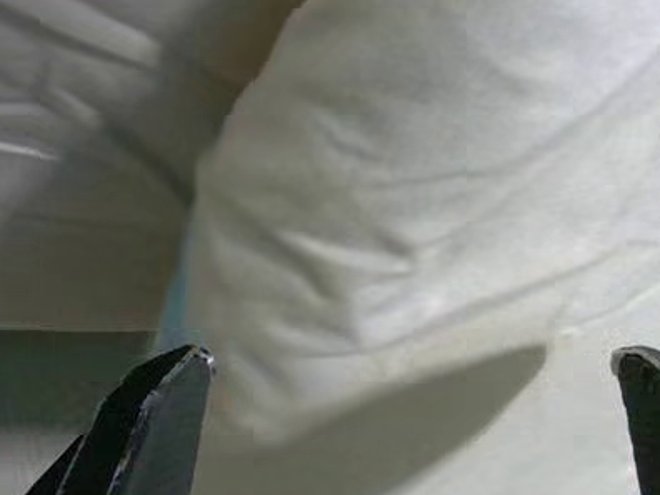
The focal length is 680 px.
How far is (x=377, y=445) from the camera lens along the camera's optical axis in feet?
0.430

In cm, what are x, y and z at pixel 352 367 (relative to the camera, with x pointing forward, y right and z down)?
(12.4, 0.4, 2.2)

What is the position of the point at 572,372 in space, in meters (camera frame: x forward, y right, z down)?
(0.129, 0.048, 0.024)

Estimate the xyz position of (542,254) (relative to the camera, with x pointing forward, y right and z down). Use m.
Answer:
(0.115, 0.037, 0.001)

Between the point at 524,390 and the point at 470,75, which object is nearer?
the point at 470,75

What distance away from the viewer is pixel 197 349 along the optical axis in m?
0.105

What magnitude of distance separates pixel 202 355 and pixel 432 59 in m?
0.055

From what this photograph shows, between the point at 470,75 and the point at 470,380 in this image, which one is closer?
the point at 470,75

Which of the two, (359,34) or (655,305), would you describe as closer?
(359,34)

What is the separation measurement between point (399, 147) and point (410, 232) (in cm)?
1.5

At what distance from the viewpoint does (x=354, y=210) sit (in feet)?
0.361

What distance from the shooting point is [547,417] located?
0.135m

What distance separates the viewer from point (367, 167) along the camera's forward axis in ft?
0.347

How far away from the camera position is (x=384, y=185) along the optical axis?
0.107 meters

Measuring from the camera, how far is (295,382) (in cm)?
12.9

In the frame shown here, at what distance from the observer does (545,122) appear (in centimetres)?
10.2

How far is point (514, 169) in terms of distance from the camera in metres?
0.107

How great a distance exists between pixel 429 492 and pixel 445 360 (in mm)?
34

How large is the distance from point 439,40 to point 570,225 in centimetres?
4.5

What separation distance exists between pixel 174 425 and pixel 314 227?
4.0 centimetres
